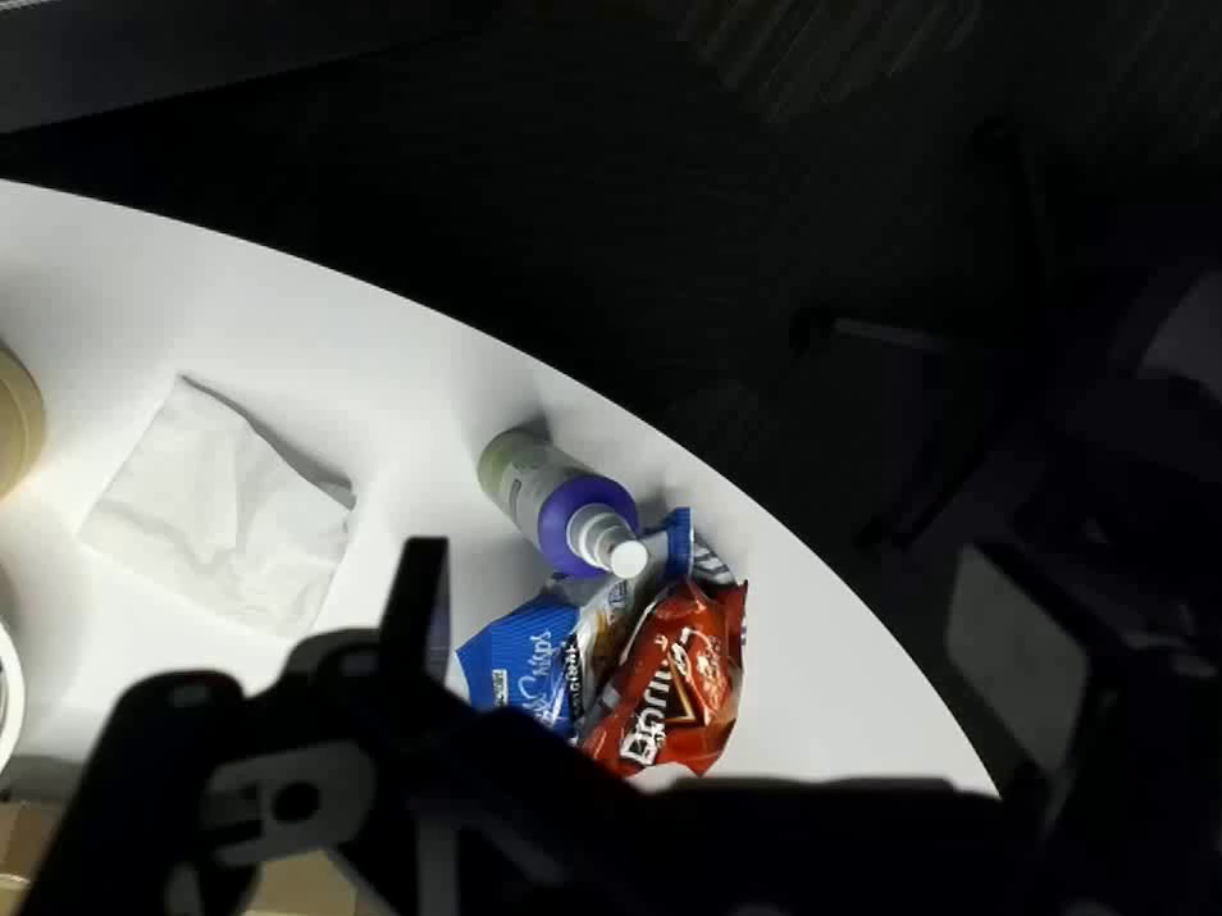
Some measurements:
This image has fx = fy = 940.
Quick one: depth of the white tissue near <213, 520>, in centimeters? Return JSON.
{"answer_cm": 52.8}
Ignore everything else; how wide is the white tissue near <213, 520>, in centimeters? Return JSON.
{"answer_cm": 13.1}
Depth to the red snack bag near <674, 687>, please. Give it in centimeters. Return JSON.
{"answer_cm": 55.1}
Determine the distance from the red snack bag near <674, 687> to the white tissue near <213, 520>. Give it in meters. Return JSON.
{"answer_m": 0.282}
